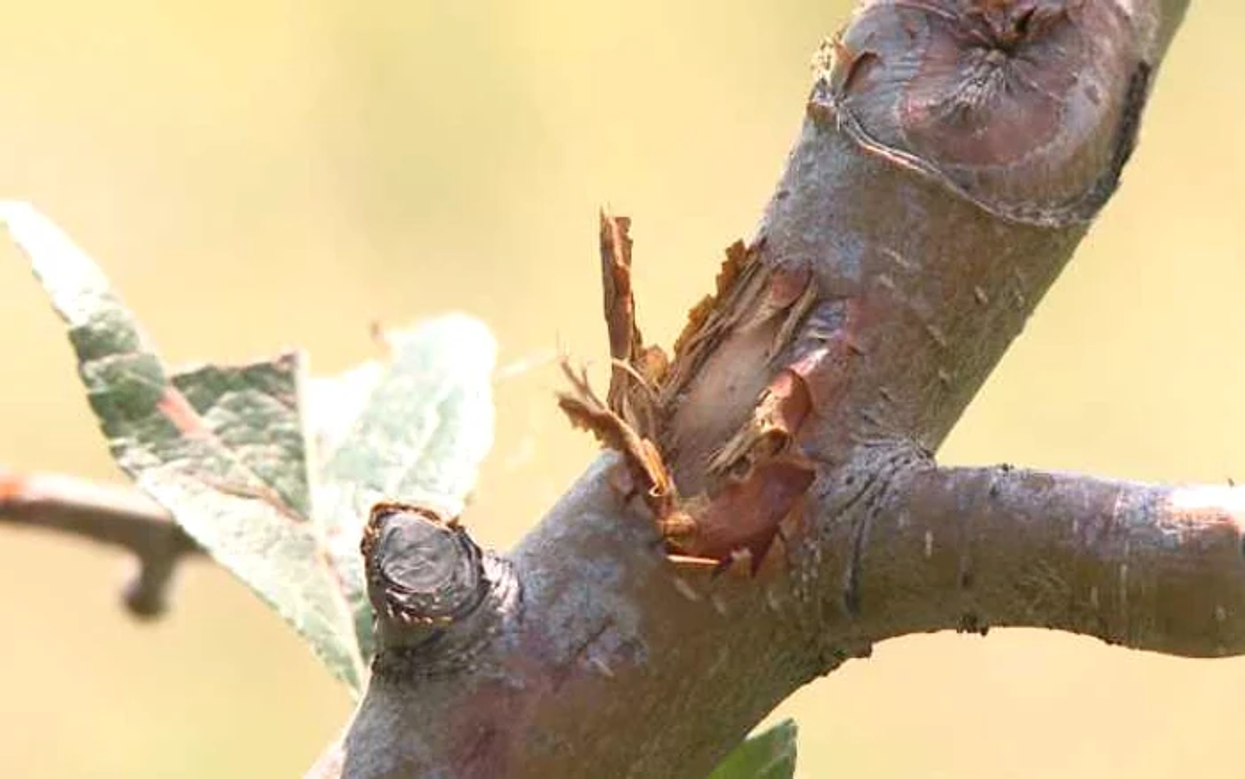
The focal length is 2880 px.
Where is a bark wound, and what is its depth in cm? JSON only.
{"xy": [719, 431], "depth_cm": 25.2}
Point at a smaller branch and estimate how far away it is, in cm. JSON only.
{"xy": [431, 591], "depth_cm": 24.4}
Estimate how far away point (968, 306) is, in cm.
26.1
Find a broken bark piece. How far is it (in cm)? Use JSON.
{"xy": [626, 335], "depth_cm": 25.7}
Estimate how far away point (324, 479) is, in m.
0.360
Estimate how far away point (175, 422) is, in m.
0.346
